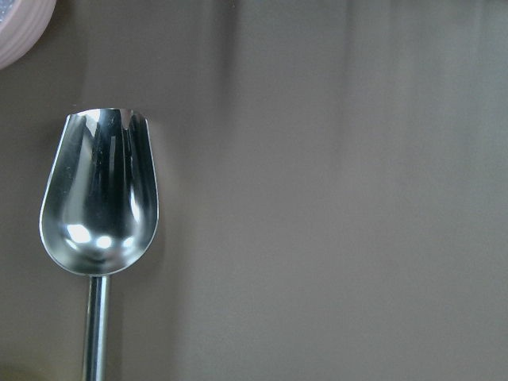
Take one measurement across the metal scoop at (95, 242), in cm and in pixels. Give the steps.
Actual span ≈ 8.7 cm
Opposite edges: (40, 228), (142, 254)
Apparent span = sqrt((142 - 40)^2 + (254 - 228)^2) = 105 px
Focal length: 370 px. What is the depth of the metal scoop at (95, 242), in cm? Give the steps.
Depth = focal length * actual span / apparent span = 370 * 8.7 / 105 = 30.7 cm
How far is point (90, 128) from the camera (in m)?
0.33
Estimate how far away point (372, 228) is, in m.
0.36
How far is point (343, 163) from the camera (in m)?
0.35
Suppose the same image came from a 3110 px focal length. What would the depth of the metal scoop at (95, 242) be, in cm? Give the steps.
Depth = focal length * actual span / apparent span = 3110 * 8.7 / 105 = 257.7 cm
